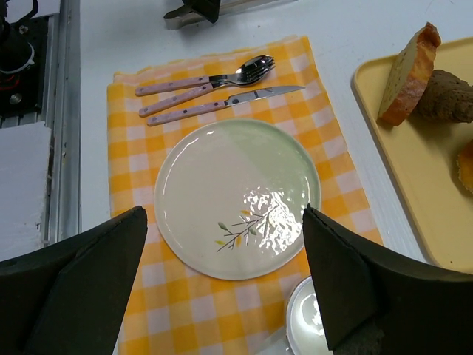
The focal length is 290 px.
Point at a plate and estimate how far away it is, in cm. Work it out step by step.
Position in the image: (237, 183)
Edges: (204, 272), (266, 123)
Size in pixels = √((266 - 204)² + (272 - 123)²) = 161 px
Actual size ≈ 21.2 cm
Depth = focal length · actual size / size in pixels = 290 · 21.2 / 161 = 38.2 cm
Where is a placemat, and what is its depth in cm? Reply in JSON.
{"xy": [182, 310], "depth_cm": 32.7}
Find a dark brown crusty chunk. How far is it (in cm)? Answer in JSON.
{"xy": [446, 101], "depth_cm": 33.3}
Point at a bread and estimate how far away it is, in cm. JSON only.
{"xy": [412, 66], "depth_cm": 32.9}
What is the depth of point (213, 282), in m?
0.34
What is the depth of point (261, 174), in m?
0.38
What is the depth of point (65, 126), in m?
0.46
